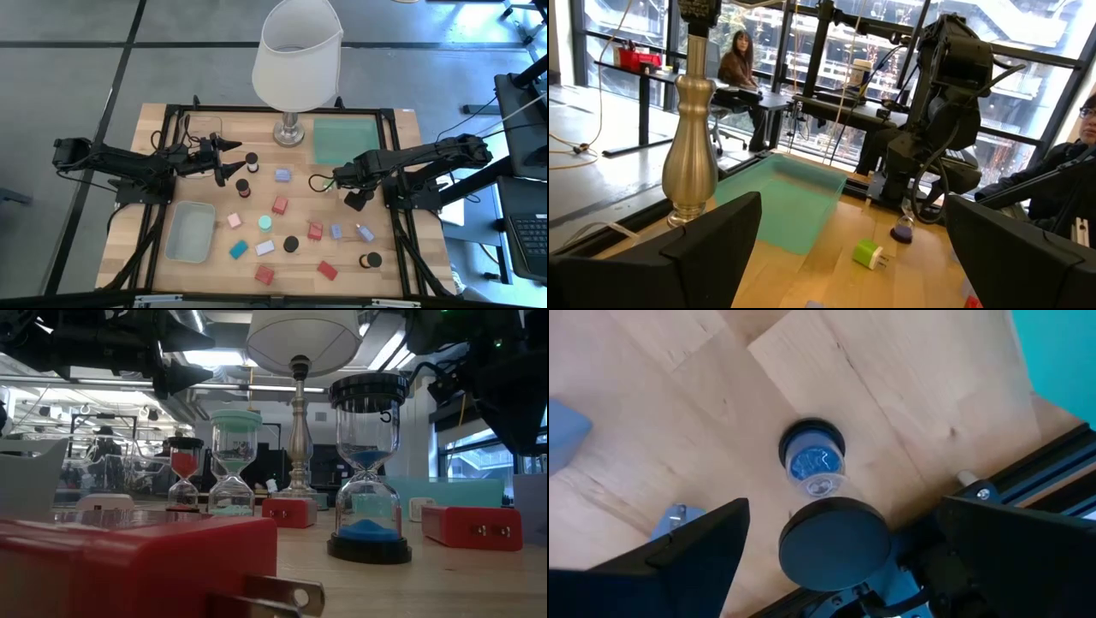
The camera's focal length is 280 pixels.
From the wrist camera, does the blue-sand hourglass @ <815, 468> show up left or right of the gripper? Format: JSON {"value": "left"}
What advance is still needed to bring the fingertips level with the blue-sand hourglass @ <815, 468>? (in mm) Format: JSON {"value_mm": 60}
